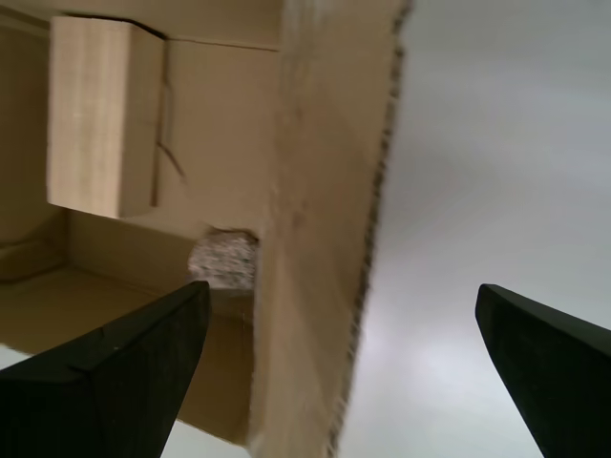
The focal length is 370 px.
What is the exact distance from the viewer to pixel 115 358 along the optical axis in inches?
2.48

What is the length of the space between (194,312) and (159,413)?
0.079 feet

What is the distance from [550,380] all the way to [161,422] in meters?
0.08

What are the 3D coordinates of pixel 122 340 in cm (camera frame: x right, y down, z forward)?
(-3.5, 2.0, 6.8)

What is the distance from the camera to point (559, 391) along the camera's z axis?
0.08 metres

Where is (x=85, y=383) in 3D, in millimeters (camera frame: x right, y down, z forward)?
(-35, 23, 56)

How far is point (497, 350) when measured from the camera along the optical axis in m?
0.10

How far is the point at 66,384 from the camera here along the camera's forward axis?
0.173 ft

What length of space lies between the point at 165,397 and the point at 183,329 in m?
0.01

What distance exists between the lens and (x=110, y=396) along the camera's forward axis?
0.204ft

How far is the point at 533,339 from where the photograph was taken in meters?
0.08

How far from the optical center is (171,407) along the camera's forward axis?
0.277ft

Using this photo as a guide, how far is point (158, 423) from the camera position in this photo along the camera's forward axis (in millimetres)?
78

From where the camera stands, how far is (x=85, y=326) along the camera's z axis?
0.790 feet

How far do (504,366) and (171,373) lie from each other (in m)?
0.08

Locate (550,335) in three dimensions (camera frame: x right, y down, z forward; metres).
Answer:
(0.050, 0.022, 0.078)

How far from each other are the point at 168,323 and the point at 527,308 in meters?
0.08
